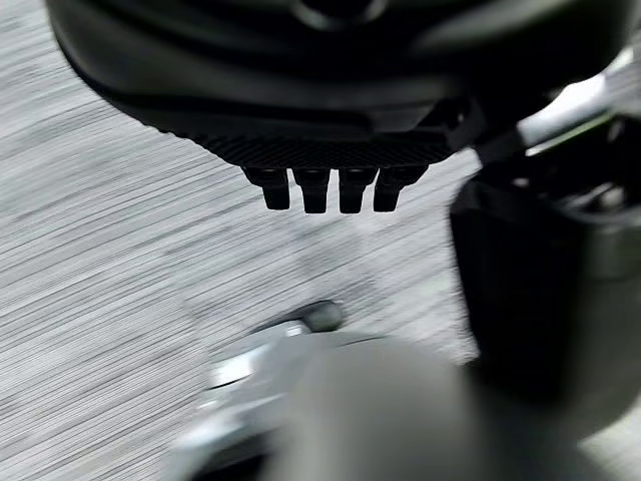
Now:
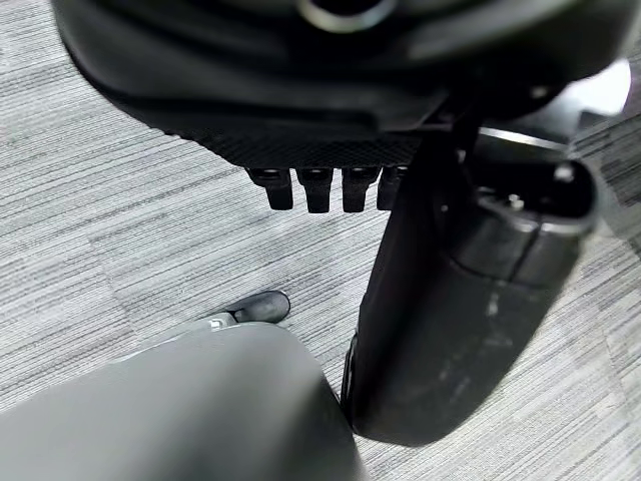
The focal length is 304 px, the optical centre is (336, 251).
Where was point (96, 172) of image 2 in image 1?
[169, 191]
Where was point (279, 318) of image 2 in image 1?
[334, 326]
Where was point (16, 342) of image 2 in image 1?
[95, 349]
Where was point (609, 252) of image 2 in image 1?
out of view
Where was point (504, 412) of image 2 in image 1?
hidden
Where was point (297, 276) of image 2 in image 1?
[352, 287]
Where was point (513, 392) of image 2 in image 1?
hidden
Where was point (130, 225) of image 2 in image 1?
[201, 238]
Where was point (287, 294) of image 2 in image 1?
[343, 305]
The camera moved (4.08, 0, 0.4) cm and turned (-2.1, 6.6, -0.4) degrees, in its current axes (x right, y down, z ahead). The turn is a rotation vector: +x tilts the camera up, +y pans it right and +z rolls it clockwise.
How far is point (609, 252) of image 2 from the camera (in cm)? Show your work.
In image 1: out of view, so can't triangulate
Depth ≈ 81.0 cm
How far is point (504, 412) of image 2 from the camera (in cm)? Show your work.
In image 1: hidden, so can't triangulate
Depth ≈ 70.8 cm
